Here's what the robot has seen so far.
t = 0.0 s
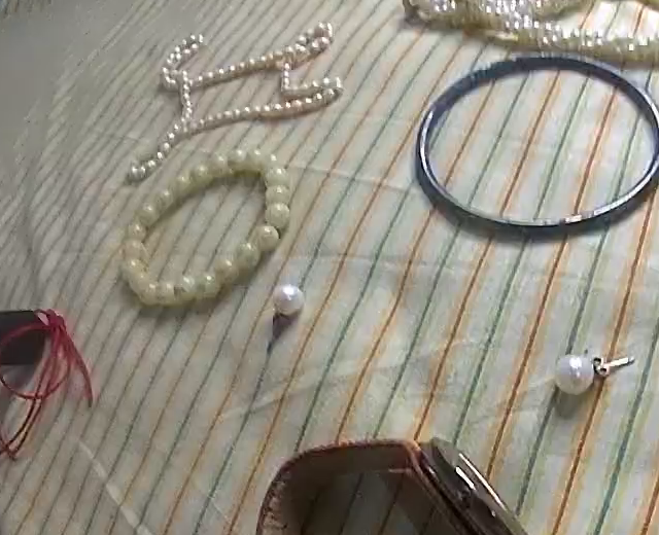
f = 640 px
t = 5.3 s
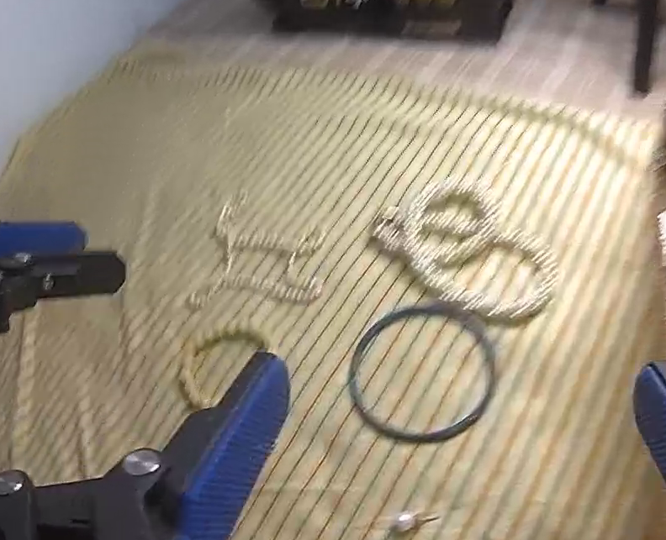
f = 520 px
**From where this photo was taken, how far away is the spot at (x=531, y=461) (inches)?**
8.2

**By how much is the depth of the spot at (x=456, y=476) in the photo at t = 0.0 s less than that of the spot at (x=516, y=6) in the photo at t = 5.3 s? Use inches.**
11.3

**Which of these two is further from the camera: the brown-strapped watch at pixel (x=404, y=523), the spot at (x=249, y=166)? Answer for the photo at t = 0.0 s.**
spot at (x=249, y=166)

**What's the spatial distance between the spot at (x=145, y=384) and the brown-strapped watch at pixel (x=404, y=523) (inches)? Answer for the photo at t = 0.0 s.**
3.6

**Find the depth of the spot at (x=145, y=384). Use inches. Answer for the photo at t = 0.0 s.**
7.2

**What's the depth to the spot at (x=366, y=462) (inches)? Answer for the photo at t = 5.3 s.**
9.1

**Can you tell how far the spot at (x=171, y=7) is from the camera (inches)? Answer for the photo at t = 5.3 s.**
23.0

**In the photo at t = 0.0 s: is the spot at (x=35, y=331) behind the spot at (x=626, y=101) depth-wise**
Yes

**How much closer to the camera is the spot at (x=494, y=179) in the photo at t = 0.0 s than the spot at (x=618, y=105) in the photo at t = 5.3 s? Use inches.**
5.3

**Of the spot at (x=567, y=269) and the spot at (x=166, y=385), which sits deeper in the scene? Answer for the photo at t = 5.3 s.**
spot at (x=166, y=385)

